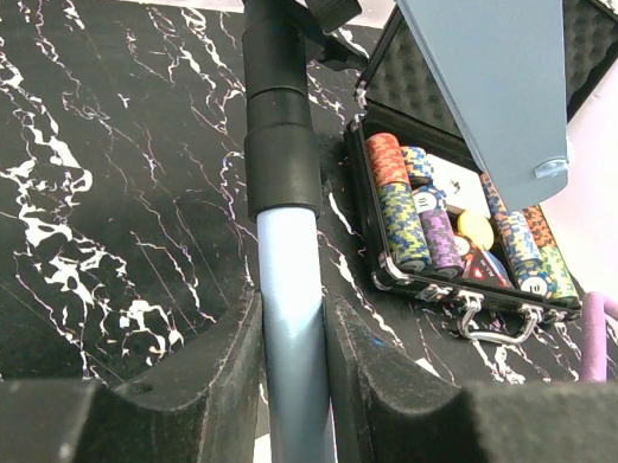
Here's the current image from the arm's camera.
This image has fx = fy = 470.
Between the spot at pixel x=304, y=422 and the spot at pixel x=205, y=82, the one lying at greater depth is the spot at pixel x=205, y=82.
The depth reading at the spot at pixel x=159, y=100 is 16.6 inches.
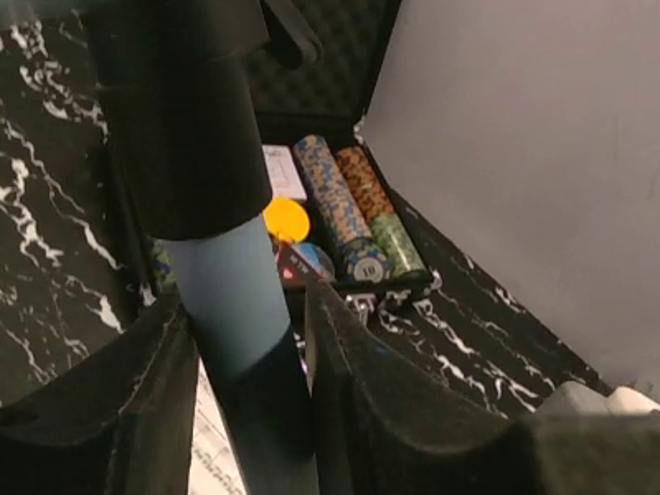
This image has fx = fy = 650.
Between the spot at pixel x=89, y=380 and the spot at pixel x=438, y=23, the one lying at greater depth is the spot at pixel x=438, y=23.
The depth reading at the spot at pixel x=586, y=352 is 29.2 inches.
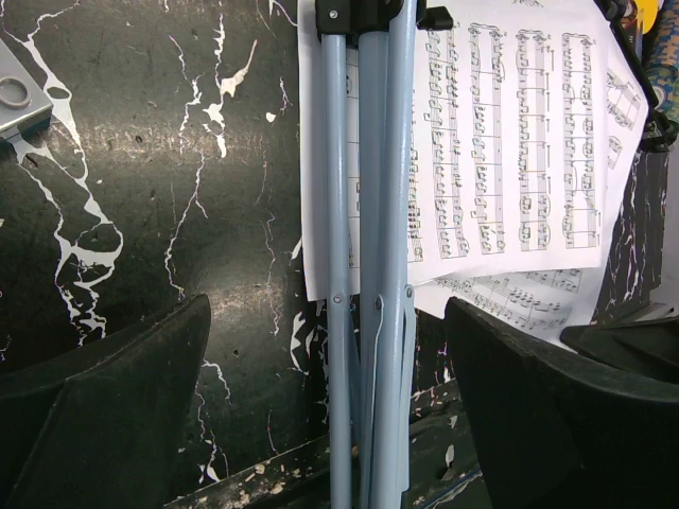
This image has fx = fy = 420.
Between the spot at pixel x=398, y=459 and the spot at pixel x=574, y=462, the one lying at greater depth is the spot at pixel x=398, y=459.
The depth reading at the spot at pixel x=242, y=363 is 9.0 inches.
